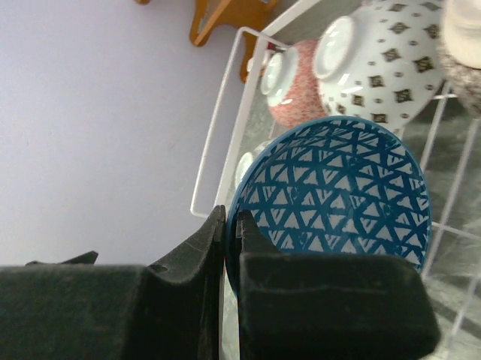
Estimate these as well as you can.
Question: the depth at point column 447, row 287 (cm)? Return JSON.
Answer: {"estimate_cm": 20.9}

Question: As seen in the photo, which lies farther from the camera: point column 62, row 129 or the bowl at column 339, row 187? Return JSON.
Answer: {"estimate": "point column 62, row 129"}

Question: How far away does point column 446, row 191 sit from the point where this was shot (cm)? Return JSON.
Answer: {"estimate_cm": 22.5}

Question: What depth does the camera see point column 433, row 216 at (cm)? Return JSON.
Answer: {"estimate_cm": 23.0}

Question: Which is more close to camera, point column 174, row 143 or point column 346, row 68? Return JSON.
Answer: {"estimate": "point column 346, row 68"}

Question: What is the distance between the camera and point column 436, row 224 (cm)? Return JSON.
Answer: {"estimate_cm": 22.5}

